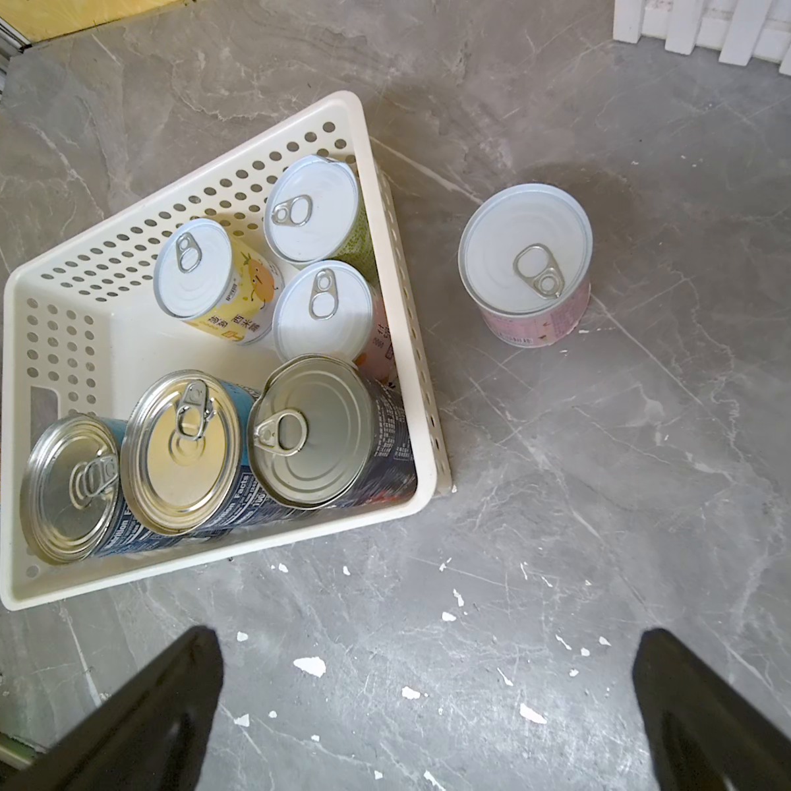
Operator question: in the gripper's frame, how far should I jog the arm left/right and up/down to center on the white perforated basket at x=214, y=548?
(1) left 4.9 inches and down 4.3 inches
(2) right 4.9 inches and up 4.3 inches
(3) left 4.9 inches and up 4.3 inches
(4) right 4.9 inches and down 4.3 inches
(1) left 4.9 inches and down 4.3 inches

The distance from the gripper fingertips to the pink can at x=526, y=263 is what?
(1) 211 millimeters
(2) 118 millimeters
(1) 211 millimeters

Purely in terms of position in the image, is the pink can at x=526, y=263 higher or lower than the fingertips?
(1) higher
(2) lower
(1) higher

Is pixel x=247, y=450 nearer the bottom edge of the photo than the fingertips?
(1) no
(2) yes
(1) no

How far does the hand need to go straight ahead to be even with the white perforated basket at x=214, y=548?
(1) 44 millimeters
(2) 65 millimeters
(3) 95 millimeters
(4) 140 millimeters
(4) 140 millimeters

